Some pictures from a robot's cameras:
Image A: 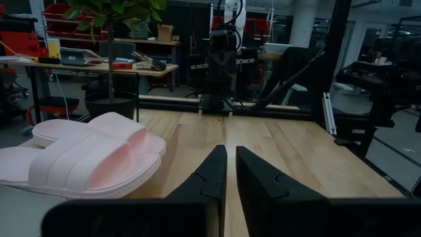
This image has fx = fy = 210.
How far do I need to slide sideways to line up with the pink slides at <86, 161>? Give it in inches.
6.2 left
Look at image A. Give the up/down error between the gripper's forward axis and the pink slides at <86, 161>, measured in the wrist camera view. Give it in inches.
2.9 down
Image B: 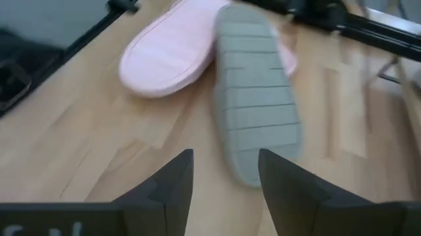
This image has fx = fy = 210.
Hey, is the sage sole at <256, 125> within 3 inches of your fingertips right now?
No.
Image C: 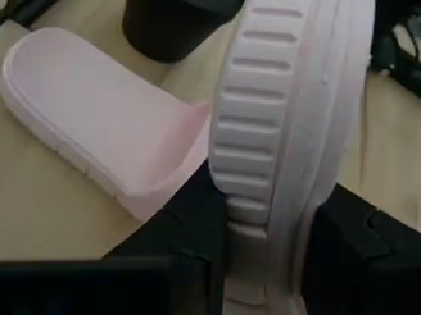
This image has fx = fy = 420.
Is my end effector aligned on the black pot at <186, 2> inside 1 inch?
No.
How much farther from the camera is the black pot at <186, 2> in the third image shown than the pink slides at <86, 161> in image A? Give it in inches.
4.8
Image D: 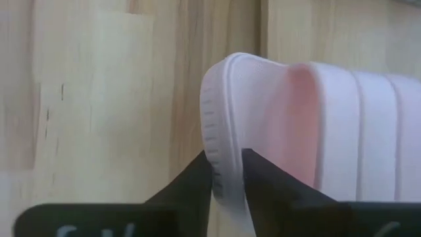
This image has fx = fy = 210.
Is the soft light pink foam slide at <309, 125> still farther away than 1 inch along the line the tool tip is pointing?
No.
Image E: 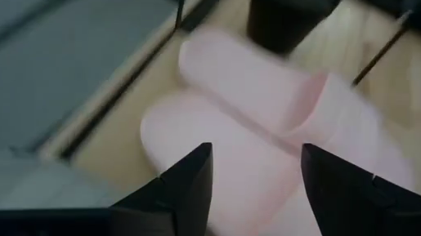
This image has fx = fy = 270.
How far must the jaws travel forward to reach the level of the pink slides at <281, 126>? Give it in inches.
4.3
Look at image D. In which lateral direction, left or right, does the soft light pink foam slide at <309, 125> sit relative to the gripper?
right
